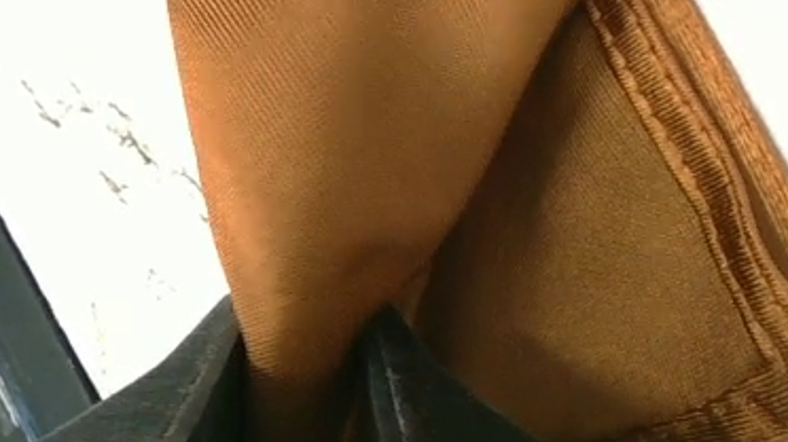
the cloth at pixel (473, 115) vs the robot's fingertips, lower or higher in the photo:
Higher.
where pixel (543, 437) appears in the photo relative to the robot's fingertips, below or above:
Below.
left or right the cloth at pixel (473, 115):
Right.
